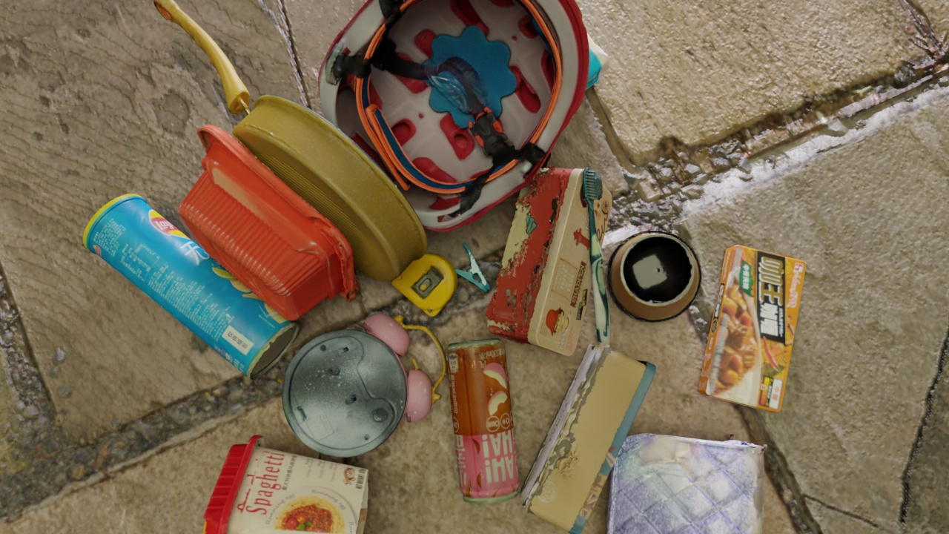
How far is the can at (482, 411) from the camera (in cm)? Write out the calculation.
Edge pixels: (474, 340), (491, 503)
Actual size across the view ≈ 15.6 cm
Apparent size = √((491 - 474)² + (503 - 340)²) = 164 px
Focal length ≈ 680 px
Depth = focal length · actual size / apparent size = 680 · 15.6 / 164 = 64.7 cm
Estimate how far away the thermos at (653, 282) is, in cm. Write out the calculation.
Edge pixels: (607, 274), (700, 274)
Actual size across the view ≈ 8.7 cm
Apparent size = 700 - 607 = 93 px
Depth = focal length · actual size / apparent size = 680 · 8.7 / 93 = 63.6 cm
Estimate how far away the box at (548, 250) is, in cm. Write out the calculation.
Edge pixels: (578, 168), (530, 343)
Actual size across the view ≈ 17.4 cm
Apparent size = √((578 - 530)² + (343 - 168)²) = 181 px
Depth = focal length · actual size / apparent size = 680 · 17.4 / 181 = 65.4 cm
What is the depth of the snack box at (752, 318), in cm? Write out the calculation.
Edge pixels: (766, 251), (737, 403)
Actual size across the view ≈ 15.4 cm
Apparent size = √((766 - 737)² + (403 - 251)²) = 155 px
Depth = focal length · actual size / apparent size = 680 · 15.4 / 155 = 67.6 cm
